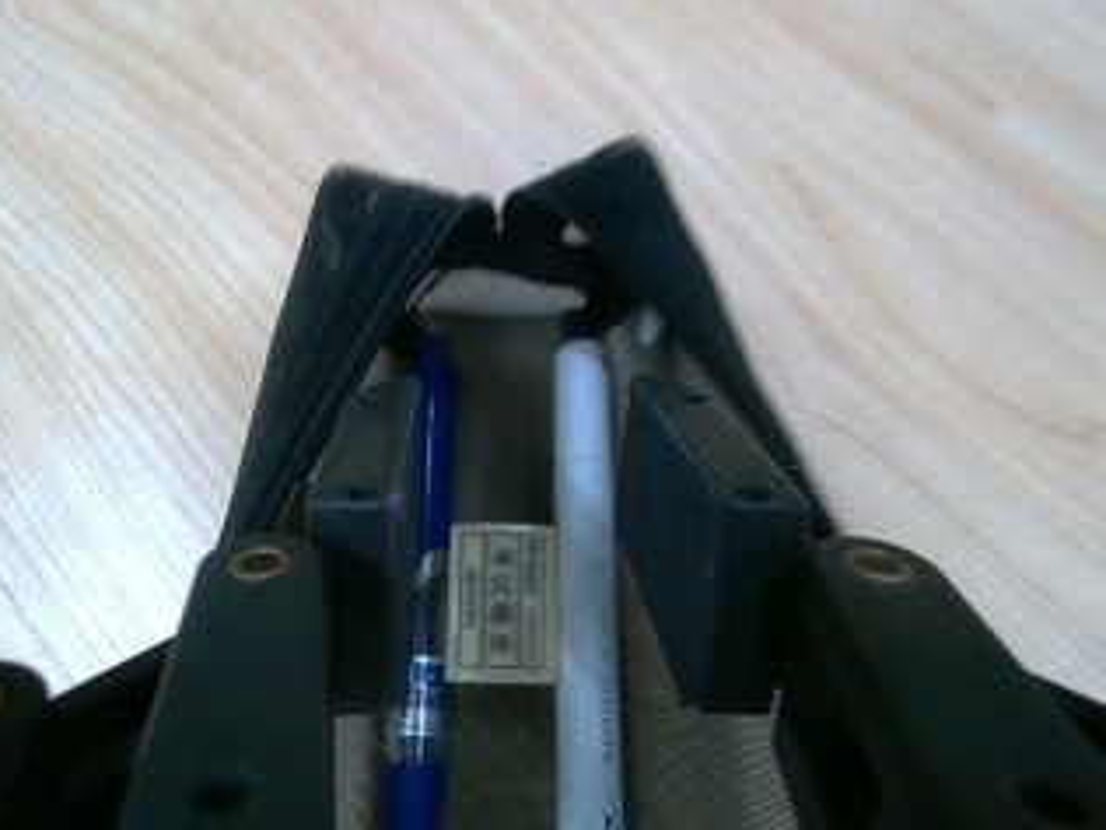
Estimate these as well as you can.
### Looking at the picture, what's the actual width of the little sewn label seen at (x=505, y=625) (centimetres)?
around 2 cm

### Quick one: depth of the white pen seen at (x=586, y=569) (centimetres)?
around 15 cm

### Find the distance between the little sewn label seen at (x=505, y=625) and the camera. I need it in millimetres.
around 154 mm

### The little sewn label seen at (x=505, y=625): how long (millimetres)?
around 32 mm

